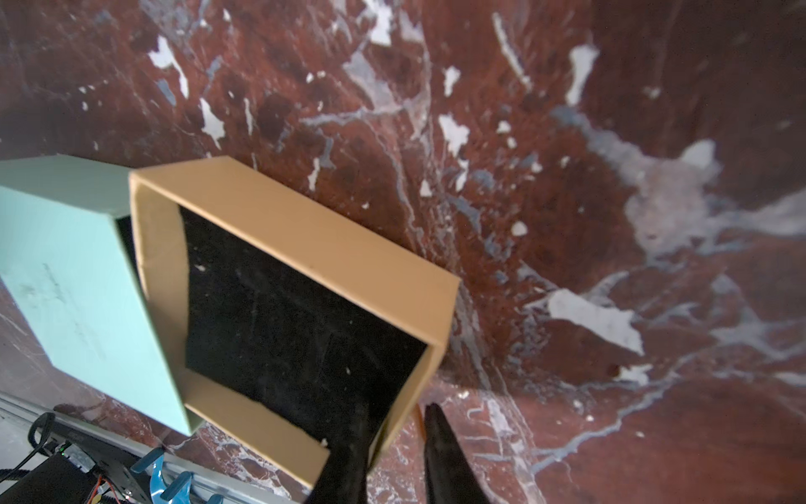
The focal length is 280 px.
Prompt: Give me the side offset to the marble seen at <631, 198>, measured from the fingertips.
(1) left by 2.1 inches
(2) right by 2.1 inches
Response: 2

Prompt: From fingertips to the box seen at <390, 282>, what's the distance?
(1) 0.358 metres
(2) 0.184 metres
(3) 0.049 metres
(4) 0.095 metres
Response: 3

